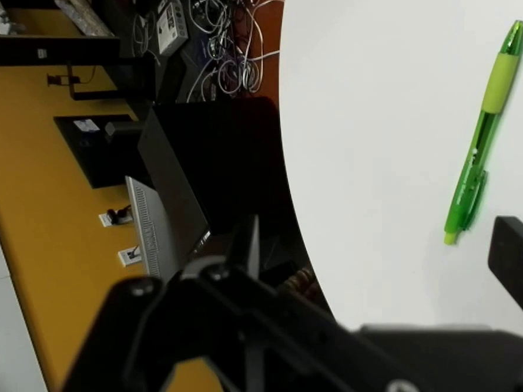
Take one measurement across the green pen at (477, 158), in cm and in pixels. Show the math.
Actual span ≈ 13.4 cm
Edge pixels: (452, 244), (520, 21)
Span in pixels = √((520 - 452)² + (244 - 21)²) = 233 px
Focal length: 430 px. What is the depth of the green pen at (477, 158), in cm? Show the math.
Distance from the camera = focal length × actual span / span in pixels = 430 × 13.4 / 233 = 24.7 cm
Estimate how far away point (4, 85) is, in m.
2.27
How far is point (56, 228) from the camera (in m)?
1.75
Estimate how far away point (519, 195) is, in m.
0.24
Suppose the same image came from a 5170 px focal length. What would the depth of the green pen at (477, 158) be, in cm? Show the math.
Distance from the camera = focal length × actual span / span in pixels = 5170 × 13.4 / 233 = 297.3 cm
